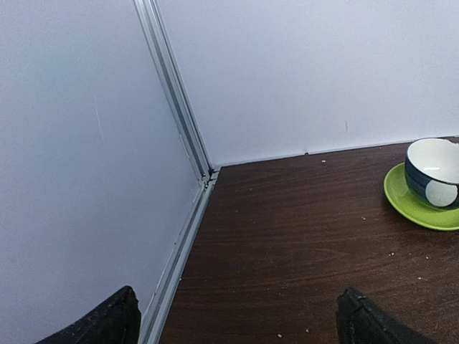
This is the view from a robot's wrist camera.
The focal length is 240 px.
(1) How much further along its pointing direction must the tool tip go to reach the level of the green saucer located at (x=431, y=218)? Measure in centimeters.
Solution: About 13.2 cm along the axis.
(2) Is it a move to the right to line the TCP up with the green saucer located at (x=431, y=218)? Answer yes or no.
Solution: yes
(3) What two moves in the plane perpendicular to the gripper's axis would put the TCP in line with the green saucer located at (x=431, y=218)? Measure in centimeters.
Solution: It's 24.6 cm to the right and 5.4 cm down in the gripper's frame.
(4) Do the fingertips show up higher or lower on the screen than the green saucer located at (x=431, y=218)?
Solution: In the picture, the fingertips appear lower than the green saucer located at (x=431, y=218).
